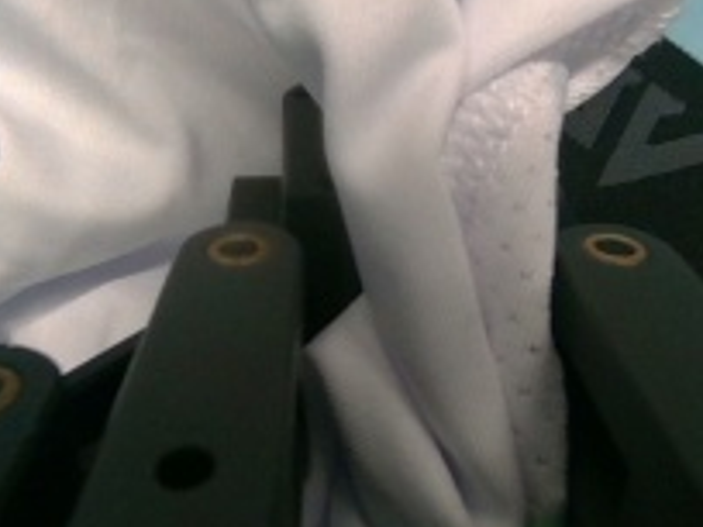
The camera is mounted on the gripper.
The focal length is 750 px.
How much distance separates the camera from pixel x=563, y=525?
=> Approximately 81 millimetres.
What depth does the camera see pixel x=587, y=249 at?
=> Approximately 83 millimetres.
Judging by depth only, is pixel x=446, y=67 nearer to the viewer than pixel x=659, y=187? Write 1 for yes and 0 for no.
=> 1
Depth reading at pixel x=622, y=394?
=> Approximately 66 millimetres.
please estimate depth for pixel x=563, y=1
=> Approximately 77 millimetres.
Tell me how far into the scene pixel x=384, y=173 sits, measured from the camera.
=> Approximately 74 millimetres.
